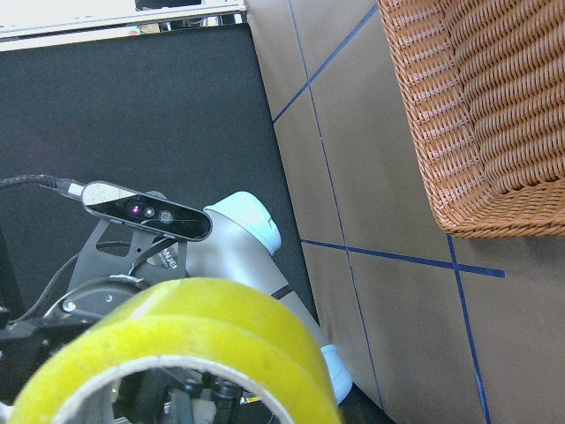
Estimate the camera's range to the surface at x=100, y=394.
11 centimeters, roughly.
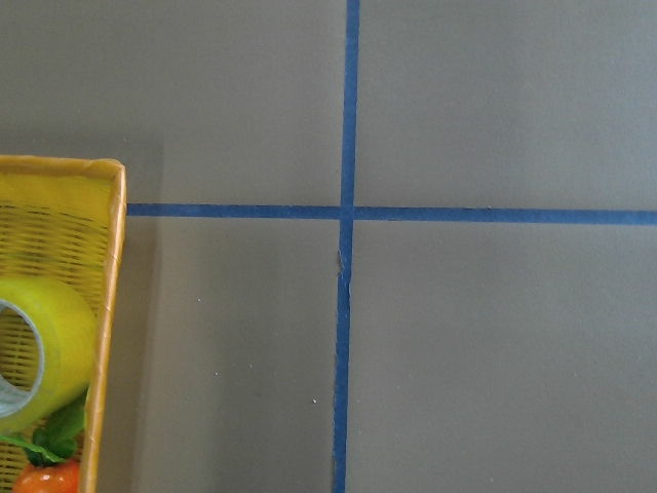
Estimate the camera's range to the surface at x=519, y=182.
35 centimeters, roughly.
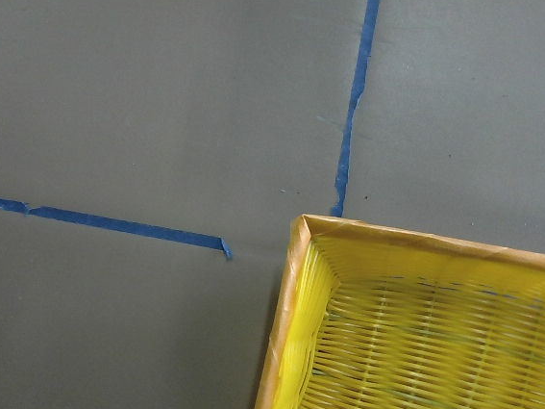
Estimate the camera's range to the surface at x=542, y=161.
35 centimeters, roughly.
